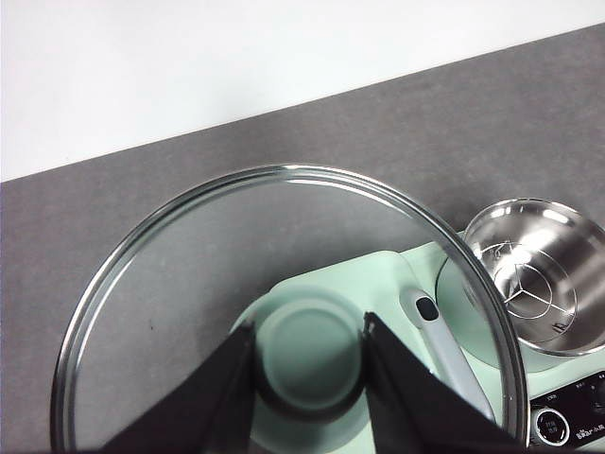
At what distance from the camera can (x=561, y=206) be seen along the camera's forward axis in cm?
43.6

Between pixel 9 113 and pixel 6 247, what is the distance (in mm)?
175

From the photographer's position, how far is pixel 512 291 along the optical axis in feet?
1.56

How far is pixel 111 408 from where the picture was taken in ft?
1.56

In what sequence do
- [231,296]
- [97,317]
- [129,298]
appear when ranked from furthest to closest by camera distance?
[231,296] > [129,298] > [97,317]

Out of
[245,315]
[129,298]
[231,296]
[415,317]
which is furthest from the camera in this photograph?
[231,296]

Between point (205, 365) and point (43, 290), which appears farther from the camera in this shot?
point (43, 290)

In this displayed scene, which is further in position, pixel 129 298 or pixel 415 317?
pixel 129 298

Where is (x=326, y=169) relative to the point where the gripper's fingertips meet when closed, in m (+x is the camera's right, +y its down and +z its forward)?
(0.006, -0.053, 0.051)

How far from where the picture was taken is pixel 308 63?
2.081ft

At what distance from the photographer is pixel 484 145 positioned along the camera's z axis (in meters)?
0.65

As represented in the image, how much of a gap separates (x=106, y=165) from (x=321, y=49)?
0.36 metres

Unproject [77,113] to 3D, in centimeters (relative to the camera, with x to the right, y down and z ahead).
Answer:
(-30.7, -15.1, 57.3)

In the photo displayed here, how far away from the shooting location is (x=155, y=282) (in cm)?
46.5

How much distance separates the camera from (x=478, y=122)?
0.67 meters

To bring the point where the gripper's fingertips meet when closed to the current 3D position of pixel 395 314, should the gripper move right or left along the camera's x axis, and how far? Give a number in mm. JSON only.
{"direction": "right", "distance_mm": 86}

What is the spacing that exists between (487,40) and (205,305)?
62.3 centimetres

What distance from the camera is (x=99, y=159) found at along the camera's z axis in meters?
0.64

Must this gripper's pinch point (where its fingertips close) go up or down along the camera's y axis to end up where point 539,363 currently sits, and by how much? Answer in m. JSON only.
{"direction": "down", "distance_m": 0.100}

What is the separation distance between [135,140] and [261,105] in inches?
7.76

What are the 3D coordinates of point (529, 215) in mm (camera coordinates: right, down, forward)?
(230, -13, 451)

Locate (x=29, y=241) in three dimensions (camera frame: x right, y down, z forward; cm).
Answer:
(-37.4, 1.9, 57.8)

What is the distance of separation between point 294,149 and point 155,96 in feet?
0.68

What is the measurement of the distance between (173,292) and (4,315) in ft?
0.79

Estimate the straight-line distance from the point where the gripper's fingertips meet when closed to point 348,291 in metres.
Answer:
0.33

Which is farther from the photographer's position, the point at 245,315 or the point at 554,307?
the point at 554,307

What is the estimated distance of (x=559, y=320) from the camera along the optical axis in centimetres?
46.3
